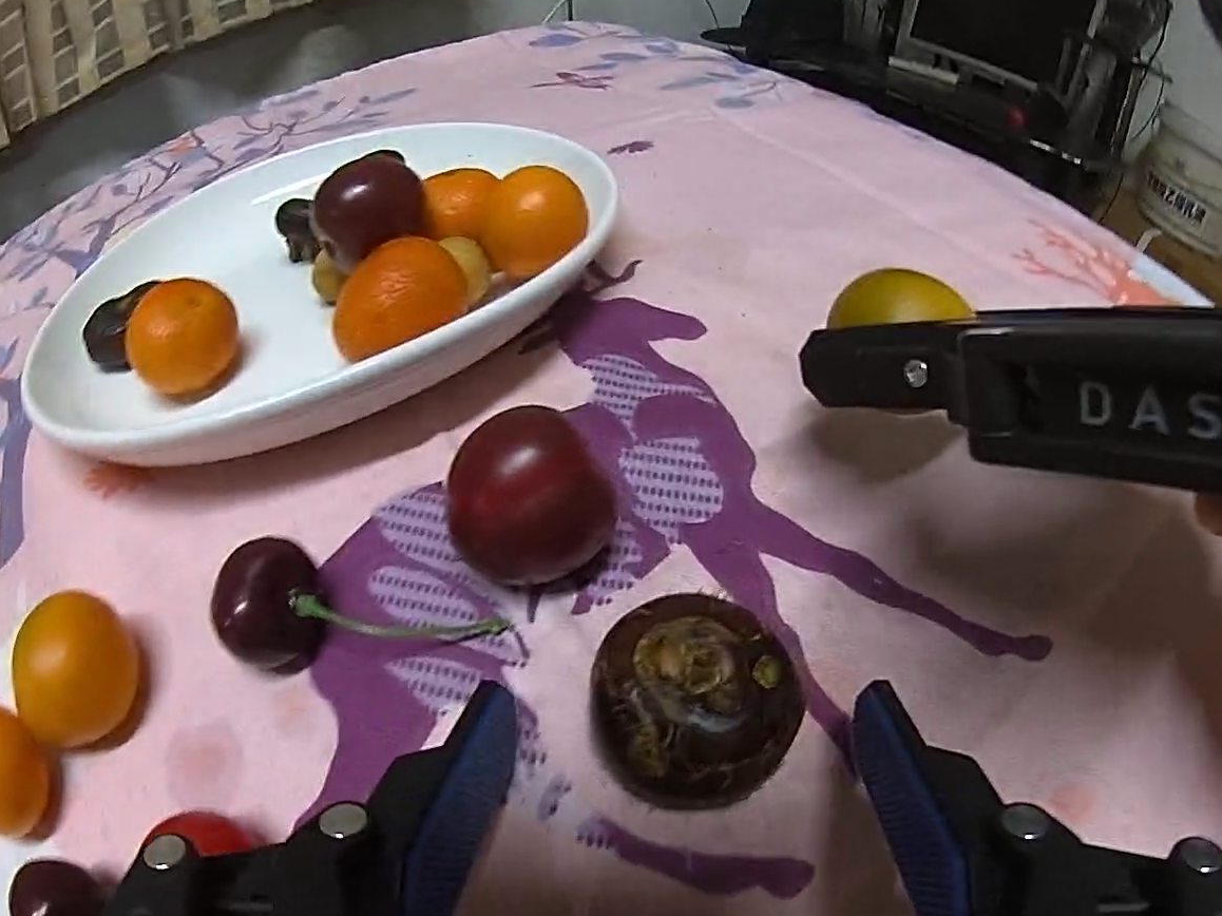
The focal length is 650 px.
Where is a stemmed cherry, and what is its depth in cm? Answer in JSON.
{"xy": [267, 606], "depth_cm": 11.7}
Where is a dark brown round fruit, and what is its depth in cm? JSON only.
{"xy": [697, 698], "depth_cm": 11.3}
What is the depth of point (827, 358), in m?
0.135
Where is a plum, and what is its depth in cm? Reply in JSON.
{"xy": [530, 510], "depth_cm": 12.9}
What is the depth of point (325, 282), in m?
0.197
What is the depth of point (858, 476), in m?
0.176
